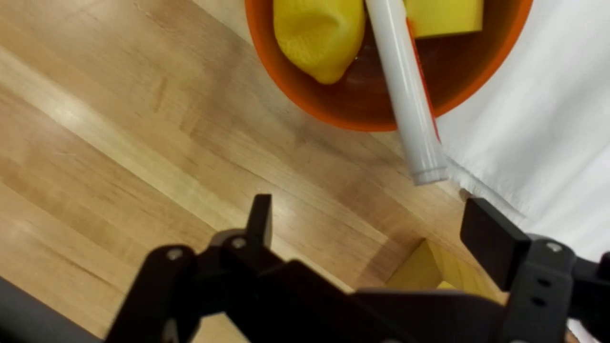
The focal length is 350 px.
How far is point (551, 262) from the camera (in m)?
0.107
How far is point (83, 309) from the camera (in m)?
0.321
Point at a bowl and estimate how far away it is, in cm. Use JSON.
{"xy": [355, 125], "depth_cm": 17.4}
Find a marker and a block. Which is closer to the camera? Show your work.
Marker: pixel (407, 90), depth ≈ 15.4 cm
Block: pixel (431, 268), depth ≈ 22.8 cm
Compare the depths: 15.4 < 22.8
Closer: marker
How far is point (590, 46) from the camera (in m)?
0.198
